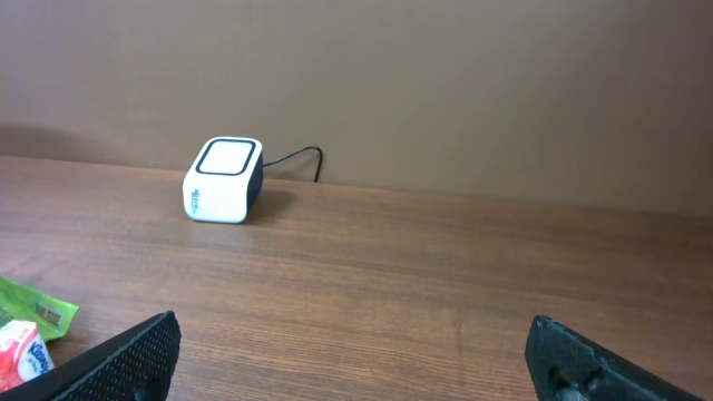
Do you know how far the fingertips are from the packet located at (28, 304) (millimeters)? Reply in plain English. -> The Euclidean distance from the gripper fingertips to the packet located at (28, 304) is 364 millimeters.
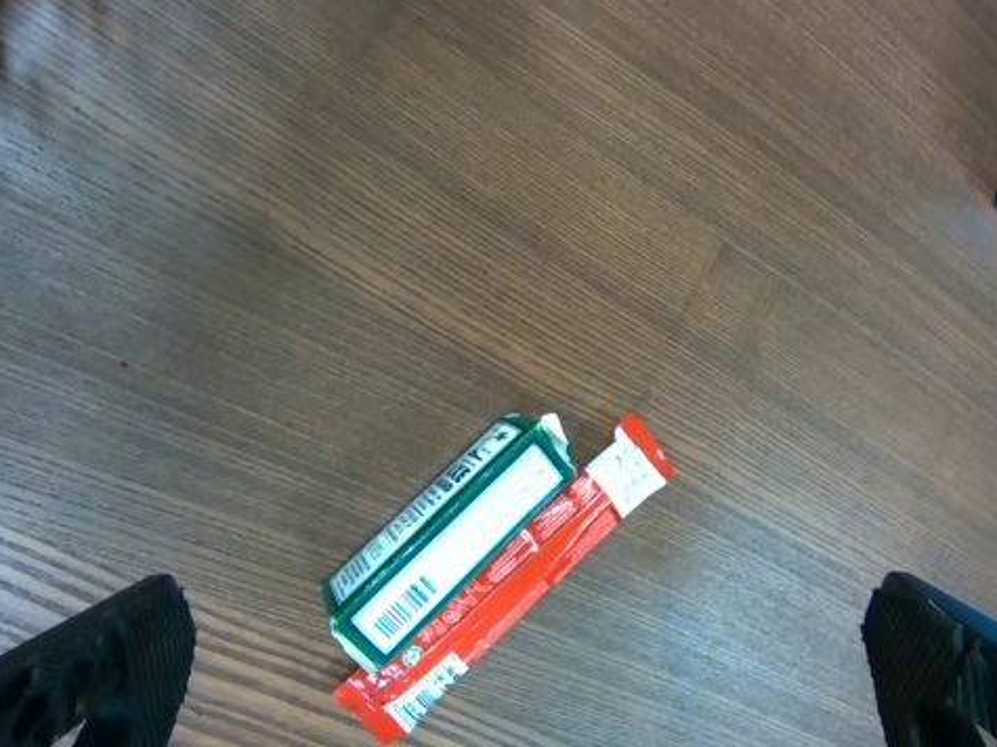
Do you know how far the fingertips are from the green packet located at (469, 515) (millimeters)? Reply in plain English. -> The Euclidean distance from the gripper fingertips to the green packet located at (469, 515) is 136 millimeters.
